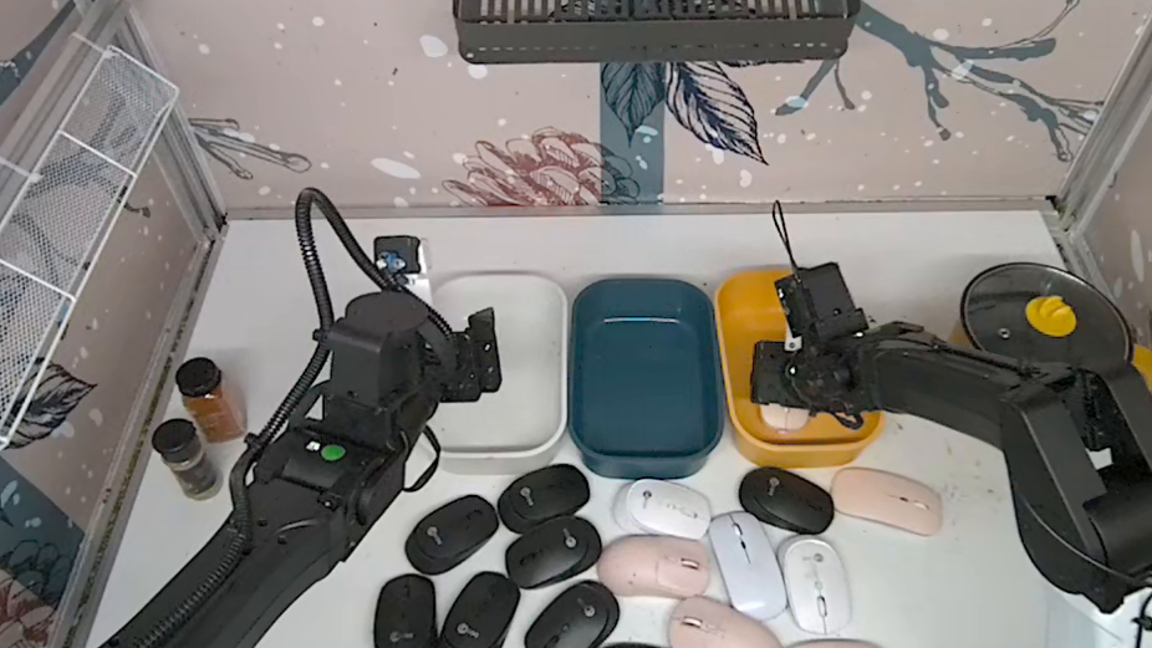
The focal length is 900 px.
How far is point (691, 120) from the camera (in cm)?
118.5
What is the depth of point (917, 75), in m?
1.13
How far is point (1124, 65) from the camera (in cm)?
110.3
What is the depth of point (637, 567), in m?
0.88
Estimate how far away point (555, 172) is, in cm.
124.0
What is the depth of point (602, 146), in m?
1.21
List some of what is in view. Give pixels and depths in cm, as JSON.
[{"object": "black mouse", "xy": [482, 606], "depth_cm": 87.0}, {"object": "black mouse top", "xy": [544, 495], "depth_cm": 94.0}, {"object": "black mouse", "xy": [406, 607], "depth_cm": 86.4}, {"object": "teal storage box", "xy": [645, 357], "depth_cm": 107.6}, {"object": "black mouse", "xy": [556, 550], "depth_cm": 89.6}, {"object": "brown spice jar", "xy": [215, 407], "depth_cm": 96.7}]
